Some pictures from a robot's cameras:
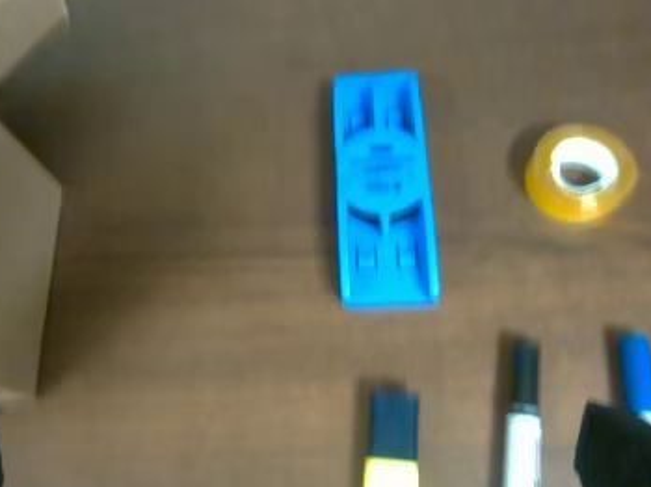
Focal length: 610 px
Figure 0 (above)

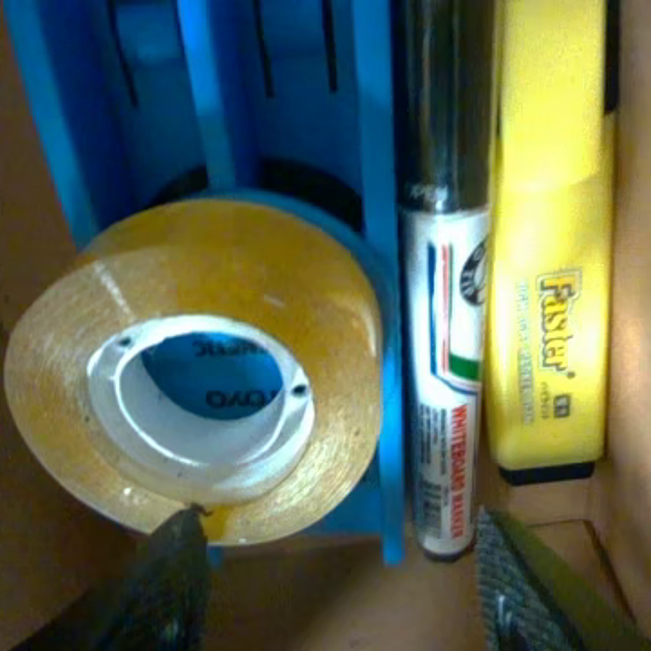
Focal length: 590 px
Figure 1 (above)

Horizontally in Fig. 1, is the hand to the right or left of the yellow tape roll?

right

